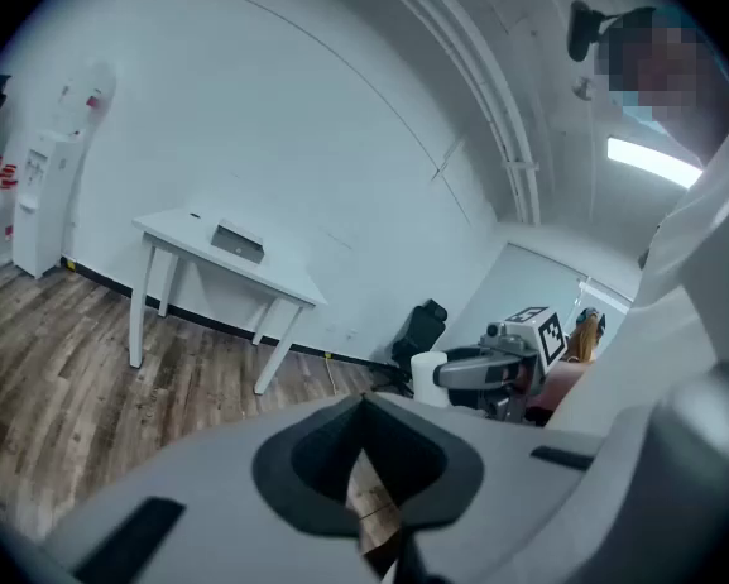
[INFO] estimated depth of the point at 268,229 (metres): 1.13
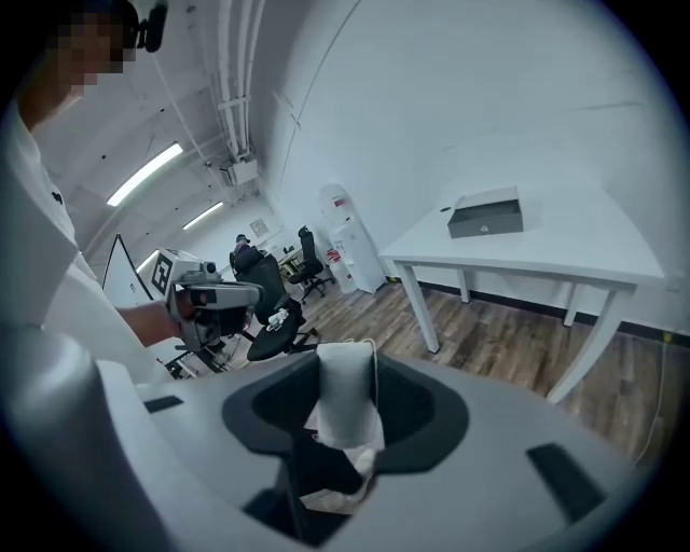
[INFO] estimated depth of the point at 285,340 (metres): 1.05
